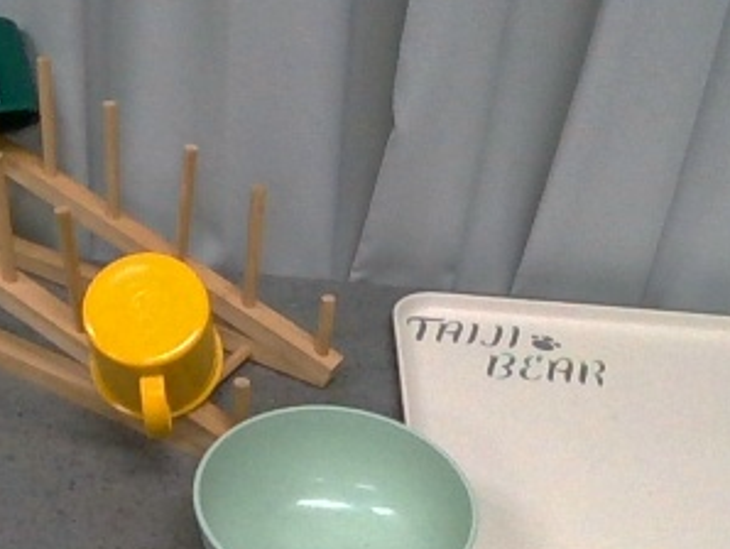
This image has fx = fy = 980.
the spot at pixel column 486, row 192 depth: 75.5 centimeters.
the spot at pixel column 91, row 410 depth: 58.6 centimeters.
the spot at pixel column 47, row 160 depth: 67.3 centimeters.
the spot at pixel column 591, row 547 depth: 53.6 centimeters.
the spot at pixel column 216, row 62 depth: 69.1 centimeters.
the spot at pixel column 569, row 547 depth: 53.3 centimeters.
